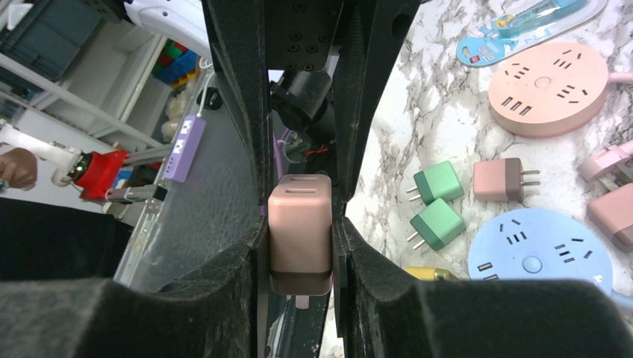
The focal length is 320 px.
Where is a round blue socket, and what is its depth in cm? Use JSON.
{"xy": [533, 244], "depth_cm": 29.3}
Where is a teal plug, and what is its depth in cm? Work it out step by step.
Position in the image: (438, 184)
Endpoints: (425, 168), (437, 198)
Size in the image = √((437 − 425)² + (198 − 168)²) = 32 px
True size ≈ 4.0 cm
Depth = focal length × true size / size in the image = 320 × 4.0 / 32 = 40.0 cm
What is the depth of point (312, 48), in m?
0.166
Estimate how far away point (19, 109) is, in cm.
187.1
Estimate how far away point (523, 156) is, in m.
0.358
